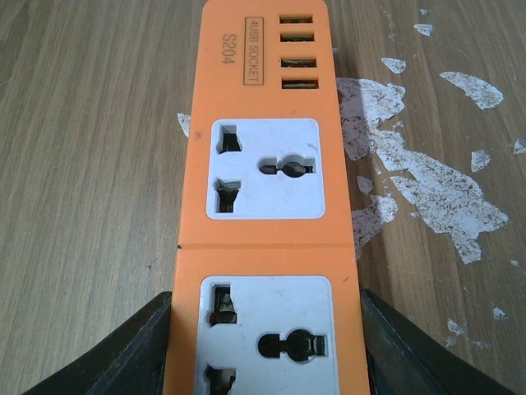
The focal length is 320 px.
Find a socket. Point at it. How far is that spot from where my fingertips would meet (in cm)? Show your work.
Where the fingertips would meet: pixel (265, 309), depth ≈ 9.6 cm
Socket: pixel (276, 349), depth ≈ 8.1 cm
Forward = object depth - fingertip depth = 8.1 - 9.6 = -1.5 cm
Right of the fingertips ≈ 0.3 cm
Down from the fingertips ≈ 0.5 cm
Distance = √(forward² + right² + down²) = √((-1.5)² + 0.3² + 0.5²) = 1.6 cm
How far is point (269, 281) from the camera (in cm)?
8.3
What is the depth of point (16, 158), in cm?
14.4
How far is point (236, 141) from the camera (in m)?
0.10
